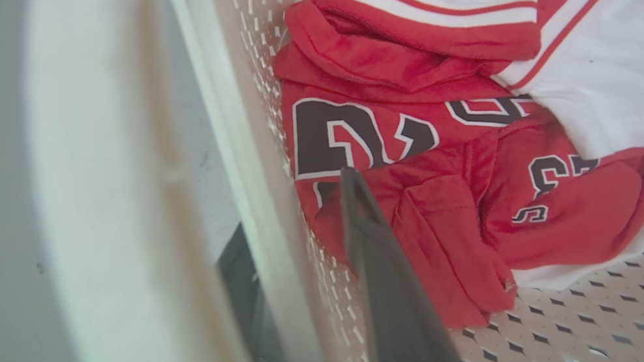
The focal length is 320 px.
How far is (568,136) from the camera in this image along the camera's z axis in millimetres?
191

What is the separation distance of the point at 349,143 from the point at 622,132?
17.0cm

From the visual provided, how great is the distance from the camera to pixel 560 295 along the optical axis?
0.591 feet

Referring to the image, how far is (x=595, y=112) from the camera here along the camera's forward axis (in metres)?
0.191

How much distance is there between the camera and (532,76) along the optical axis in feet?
0.637

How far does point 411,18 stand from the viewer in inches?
6.93

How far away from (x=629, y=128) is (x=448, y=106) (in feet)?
0.368

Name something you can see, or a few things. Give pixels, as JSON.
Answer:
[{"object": "white handle", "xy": [95, 193]}]

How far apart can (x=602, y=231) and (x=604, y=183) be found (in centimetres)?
2.8

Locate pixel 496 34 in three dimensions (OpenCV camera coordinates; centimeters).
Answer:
(10.2, -8.6, 17.8)

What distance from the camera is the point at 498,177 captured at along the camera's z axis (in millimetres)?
198

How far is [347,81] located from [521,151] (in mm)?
117

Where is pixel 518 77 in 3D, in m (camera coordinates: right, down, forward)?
(0.124, -0.065, 0.194)

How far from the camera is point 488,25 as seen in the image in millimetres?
178

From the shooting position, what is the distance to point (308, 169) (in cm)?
18.5
